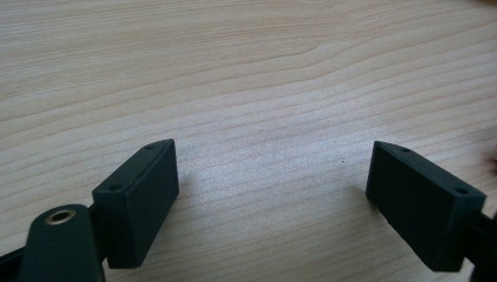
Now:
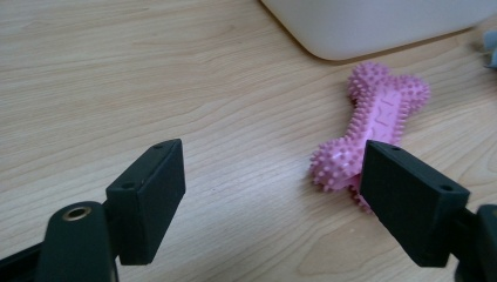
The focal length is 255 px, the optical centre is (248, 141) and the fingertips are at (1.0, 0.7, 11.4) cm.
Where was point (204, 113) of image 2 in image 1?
[321, 57]
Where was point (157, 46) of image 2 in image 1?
out of view
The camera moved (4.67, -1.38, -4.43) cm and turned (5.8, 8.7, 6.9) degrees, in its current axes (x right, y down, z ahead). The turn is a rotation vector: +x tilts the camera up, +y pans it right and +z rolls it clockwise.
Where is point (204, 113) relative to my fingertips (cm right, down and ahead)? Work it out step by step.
Match in image 1: (321, 57)
Lens distortion: small
Corrected for the turn = (321, 57) rotated by (-5.8, -8.7, -6.9) degrees = (271, 81)
Parallax in x = 271 - 204 = 67 px
Pixels from centre = 271 - 248 = 23 px
Depth = (focal length · move right - pixels from centre · move ahead) / parallax = (255 · 4.67 - 23 · (-4.43)) / 67 = (1190.85 - (-101.89)) / 67 = 1292.74 / 67 = 19.3 cm
Right of the camera = (x - centre x) · depth / focal length = (204 - 248) · 19.3 / 255 = -3.3 cm
Down from the camera = (y - centre y) · depth / focal length = (113 - 141) · 19.3 / 255 = -2.1 cm
Offset = (right, down, depth) - fingertips = (-3.3, -2.1, 19.3) - (1.0, 0.7, 11.4) = (-4.3, -2.8, 7.9) cm
Between the fingers? no
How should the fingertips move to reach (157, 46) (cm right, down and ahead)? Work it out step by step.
Match in image 1: out of view, so can't triangulate
Estimated depth ≈ 23.2 cm
Right of the camera = (x - centre x) · depth / focal length = (157 - 248) · 23.2 / 255 = -8.3 cm
Down from the camera = (y - centre y) · depth / focal length = (46 - 141) · 23.2 / 255 = -8.6 cm
Offset = (right, down, depth) - fingertips = (-8.3, -8.6, 23.2) - (1.0, 0.7, 11.4) = (-9.3, -9.3, 11.8) cm
Between the fingers? no
